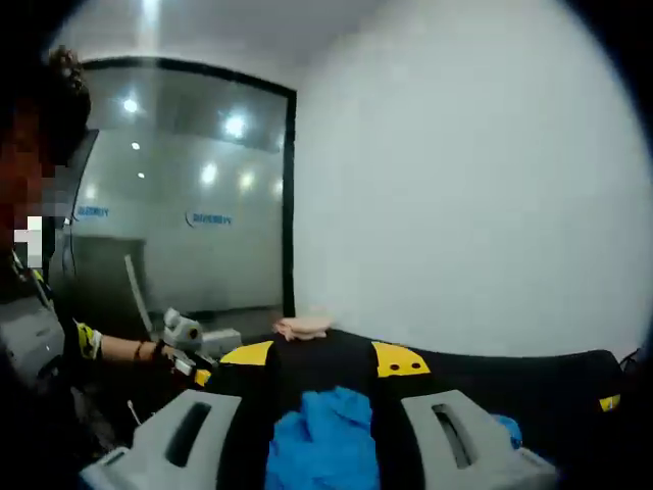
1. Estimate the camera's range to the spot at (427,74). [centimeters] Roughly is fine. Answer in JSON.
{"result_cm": 55}
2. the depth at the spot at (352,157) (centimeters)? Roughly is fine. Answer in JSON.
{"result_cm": 85}
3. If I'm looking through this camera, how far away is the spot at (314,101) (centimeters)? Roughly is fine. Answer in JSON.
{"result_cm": 109}
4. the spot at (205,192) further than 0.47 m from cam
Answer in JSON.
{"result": true}
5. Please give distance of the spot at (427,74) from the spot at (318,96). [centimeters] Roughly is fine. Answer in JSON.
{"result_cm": 71}
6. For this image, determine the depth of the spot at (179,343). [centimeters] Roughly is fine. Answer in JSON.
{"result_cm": 32}
